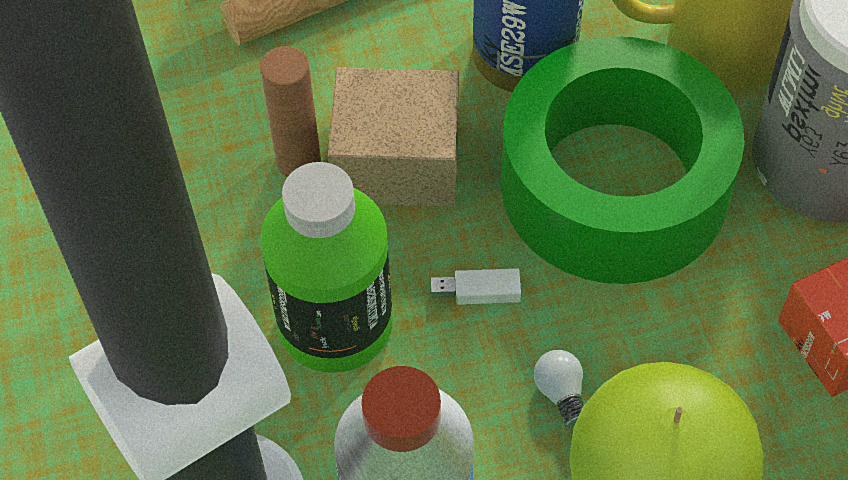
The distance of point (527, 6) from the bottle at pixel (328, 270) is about 7.2 inches.
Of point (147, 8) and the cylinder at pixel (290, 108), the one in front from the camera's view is the cylinder at pixel (290, 108).
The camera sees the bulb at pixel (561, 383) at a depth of 27.8 inches.
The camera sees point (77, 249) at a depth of 17.9 inches.
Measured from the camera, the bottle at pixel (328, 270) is 26.1 inches away.
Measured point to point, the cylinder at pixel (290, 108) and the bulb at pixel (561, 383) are 7.2 inches apart.
